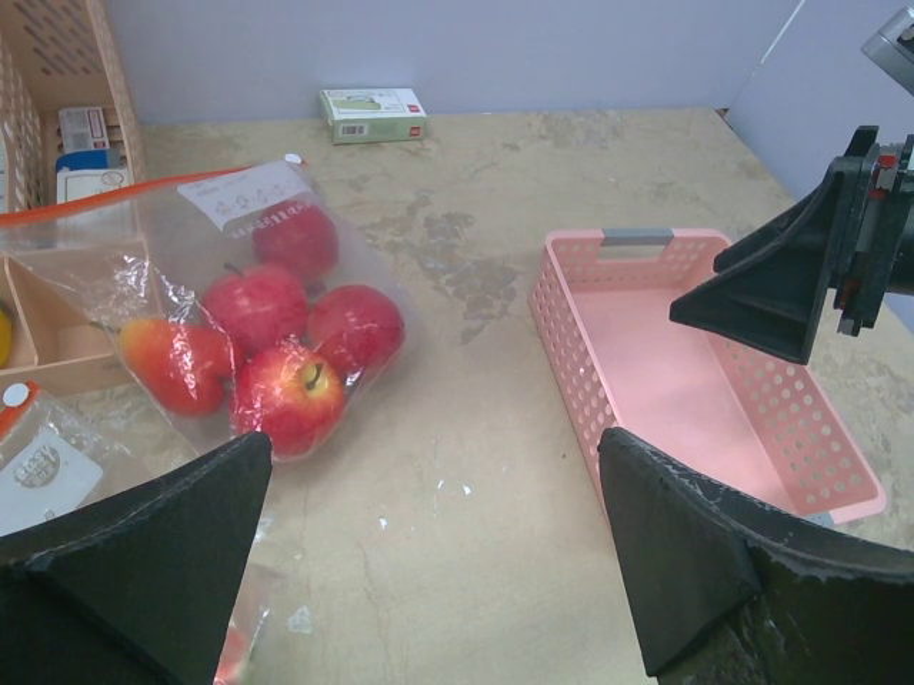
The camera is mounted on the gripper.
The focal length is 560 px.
Straight-line range from the fingertips to the orange zipper strip at pixel column 122, row 193: 371 mm.
